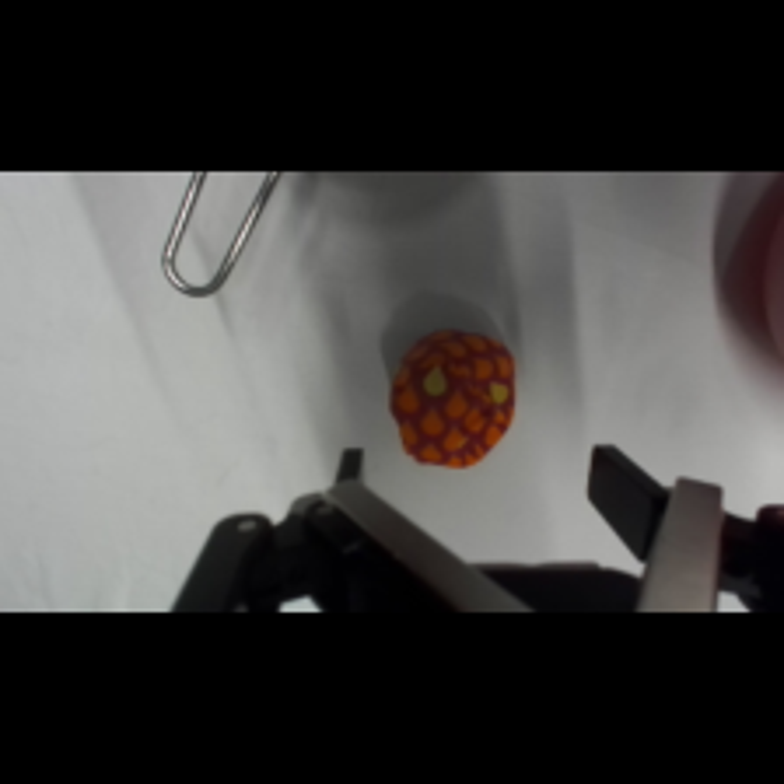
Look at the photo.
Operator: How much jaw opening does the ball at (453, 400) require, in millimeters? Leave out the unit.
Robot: 62
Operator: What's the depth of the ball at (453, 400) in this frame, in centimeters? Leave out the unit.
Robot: 19.2
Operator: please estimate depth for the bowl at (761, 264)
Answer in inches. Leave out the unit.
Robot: 8.6
